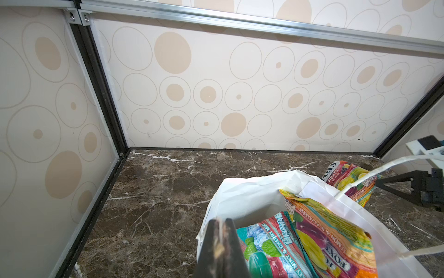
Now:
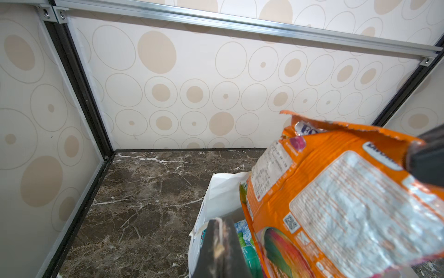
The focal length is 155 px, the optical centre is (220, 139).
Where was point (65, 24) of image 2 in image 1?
[88, 26]
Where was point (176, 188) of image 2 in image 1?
[187, 188]
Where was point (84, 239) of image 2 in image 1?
[100, 232]
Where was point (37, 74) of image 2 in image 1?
[62, 74]
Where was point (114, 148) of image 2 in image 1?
[129, 145]
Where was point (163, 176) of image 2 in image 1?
[175, 175]
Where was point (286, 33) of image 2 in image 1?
[304, 32]
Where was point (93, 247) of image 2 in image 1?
[108, 240]
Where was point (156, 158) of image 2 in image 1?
[168, 157]
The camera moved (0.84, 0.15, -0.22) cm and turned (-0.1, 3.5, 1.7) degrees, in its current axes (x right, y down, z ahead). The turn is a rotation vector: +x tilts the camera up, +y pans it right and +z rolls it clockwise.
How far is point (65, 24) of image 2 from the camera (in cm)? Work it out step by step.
Same point in image 1: (88, 26)
Lens distortion: small, but non-square pixels can throw off triangulation
Estimated depth: about 37.1 cm
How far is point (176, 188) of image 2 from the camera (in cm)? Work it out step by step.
Same point in image 1: (187, 188)
Lens distortion: small
Without the rotation = (187, 188) rotated by (0.1, -3.5, -1.7) degrees = (178, 190)
Parallax in x = 178 - 176 = 2 px, too small to triangulate
Estimated depth: about 49.1 cm
